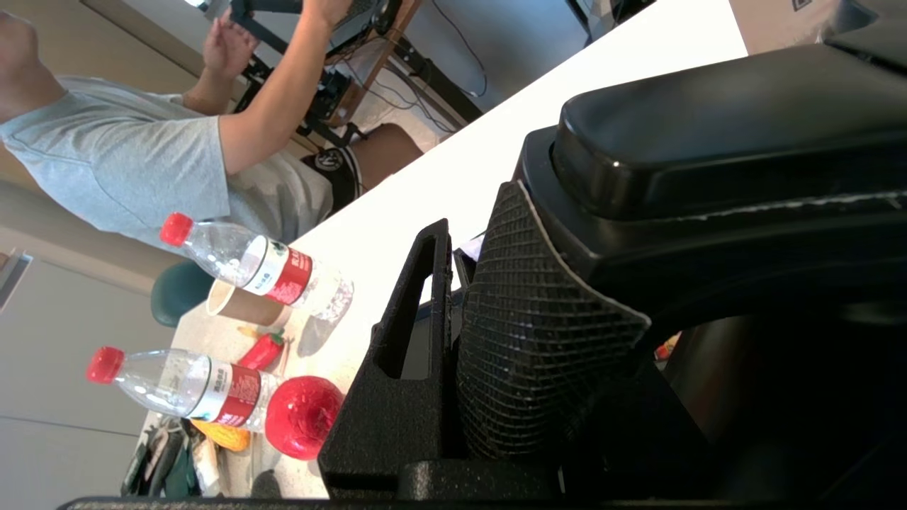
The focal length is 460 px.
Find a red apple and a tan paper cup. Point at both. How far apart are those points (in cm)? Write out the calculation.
Red apple: pixel (303, 408), depth ≈ 43.3 cm
Tan paper cup: pixel (234, 303), depth ≈ 60.0 cm
Gap across the image ≈ 16.7 cm
Depth gap = 60.0 - 43.3 = 16.7 cm
Total distance = √(gap across the image² + depth gap²) = √(16.7² + 16.7²) = 23.6 cm
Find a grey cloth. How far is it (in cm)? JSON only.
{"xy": [117, 149], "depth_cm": 77.0}
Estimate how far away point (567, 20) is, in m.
1.619
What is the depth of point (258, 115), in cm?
82.7
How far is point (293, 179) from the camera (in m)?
1.116
